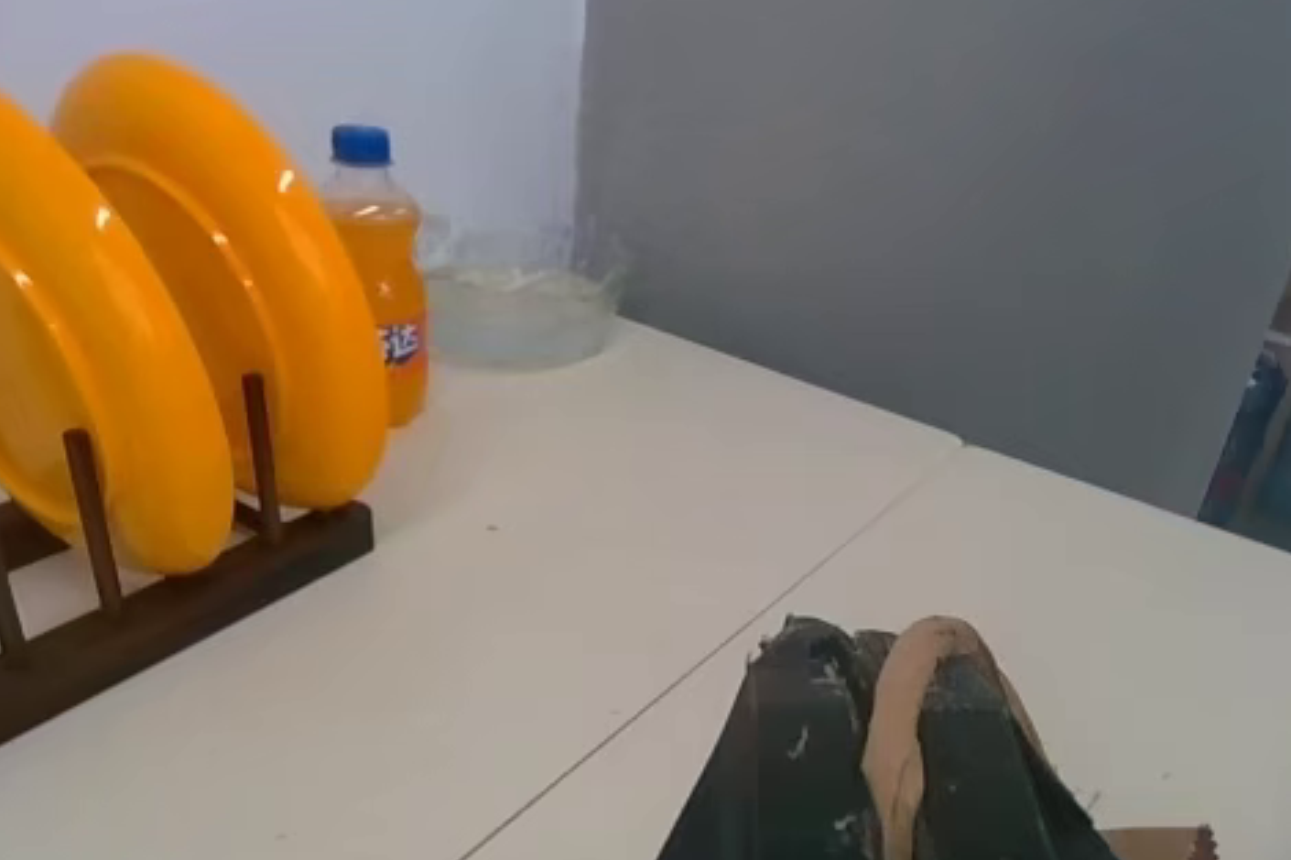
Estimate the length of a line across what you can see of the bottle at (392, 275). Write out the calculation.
Actual span ≈ 14.3 cm
Endpoints: (347, 126), (427, 386)
Span in pixels = √((427 - 347)² + (386 - 126)²) = 272 px
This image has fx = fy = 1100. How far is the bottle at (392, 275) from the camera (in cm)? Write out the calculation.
Distance = focal length × actual span / span in pixels = 1100 × 14.3 / 272 = 57.8 cm
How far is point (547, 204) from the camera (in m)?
0.87
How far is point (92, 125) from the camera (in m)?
0.39
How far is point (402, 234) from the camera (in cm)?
56.2
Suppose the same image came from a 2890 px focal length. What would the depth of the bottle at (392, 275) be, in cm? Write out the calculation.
Distance = focal length × actual span / span in pixels = 2890 × 14.3 / 272 = 151.9 cm
